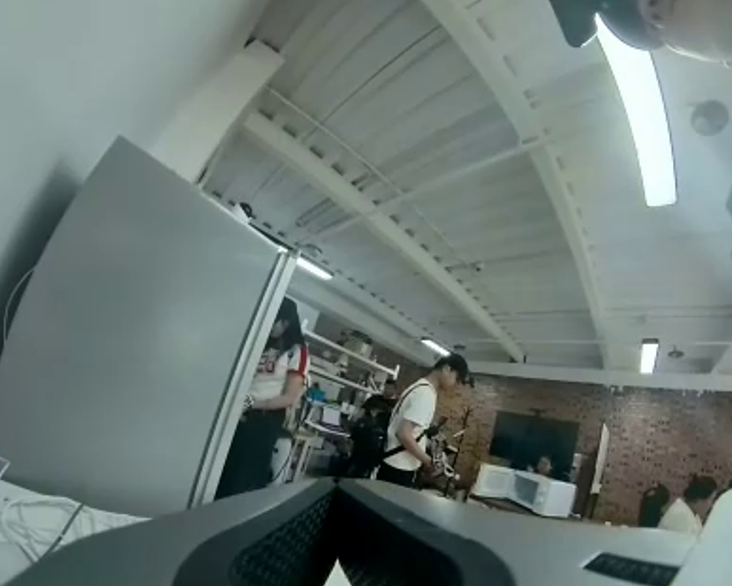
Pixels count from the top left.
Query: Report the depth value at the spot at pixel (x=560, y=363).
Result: It's about 4.516m away.
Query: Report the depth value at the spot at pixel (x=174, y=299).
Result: It's about 0.546m away.
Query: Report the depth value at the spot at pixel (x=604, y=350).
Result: It's about 3.319m away.
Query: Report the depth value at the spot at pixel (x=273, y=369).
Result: It's about 1.478m away.
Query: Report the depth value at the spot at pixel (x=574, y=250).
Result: It's about 2.043m away.
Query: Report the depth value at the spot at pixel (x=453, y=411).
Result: It's about 5.331m away.
